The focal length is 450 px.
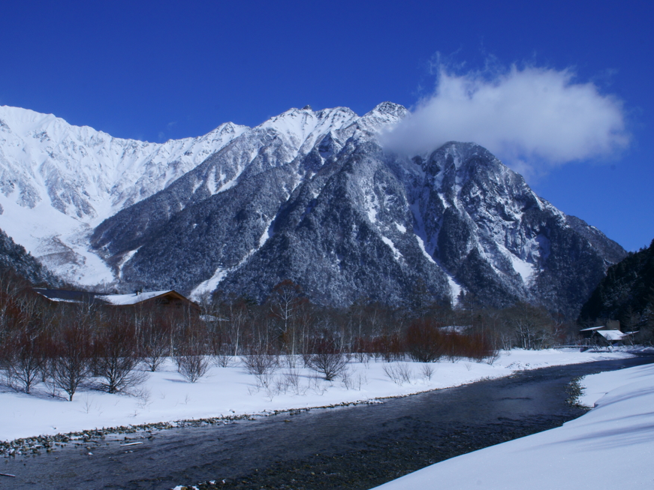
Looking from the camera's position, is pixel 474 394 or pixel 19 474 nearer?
pixel 19 474

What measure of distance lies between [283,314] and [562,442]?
207 feet

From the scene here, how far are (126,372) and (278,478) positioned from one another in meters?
18.1

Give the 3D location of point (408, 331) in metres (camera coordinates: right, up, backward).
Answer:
(11.62, -12.36, -64.05)

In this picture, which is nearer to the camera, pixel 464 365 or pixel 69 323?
pixel 69 323

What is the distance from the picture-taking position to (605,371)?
5189 cm

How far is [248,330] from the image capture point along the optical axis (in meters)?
70.6

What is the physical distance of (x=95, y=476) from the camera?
580 inches

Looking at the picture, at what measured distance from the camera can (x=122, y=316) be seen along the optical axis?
2125 inches

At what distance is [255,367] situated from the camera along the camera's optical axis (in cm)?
4065

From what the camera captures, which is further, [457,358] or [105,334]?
[457,358]

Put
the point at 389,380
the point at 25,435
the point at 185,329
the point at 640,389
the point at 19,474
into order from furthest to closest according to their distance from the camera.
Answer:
the point at 185,329 > the point at 389,380 > the point at 640,389 > the point at 25,435 > the point at 19,474

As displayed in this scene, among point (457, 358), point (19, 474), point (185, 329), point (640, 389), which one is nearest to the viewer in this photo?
point (19, 474)

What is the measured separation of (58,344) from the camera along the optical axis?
91.5ft

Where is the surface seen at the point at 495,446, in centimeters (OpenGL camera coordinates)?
(561, -673, -1508)

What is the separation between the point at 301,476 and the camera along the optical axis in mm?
14993

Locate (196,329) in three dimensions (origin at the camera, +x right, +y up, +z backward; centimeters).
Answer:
(-1630, -1054, -5565)

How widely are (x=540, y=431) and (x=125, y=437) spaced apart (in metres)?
19.1

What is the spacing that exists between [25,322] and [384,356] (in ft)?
141

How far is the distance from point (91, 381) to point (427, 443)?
2217cm

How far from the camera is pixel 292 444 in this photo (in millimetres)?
19527

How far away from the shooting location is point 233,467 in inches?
631

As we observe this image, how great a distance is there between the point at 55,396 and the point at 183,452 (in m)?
13.3
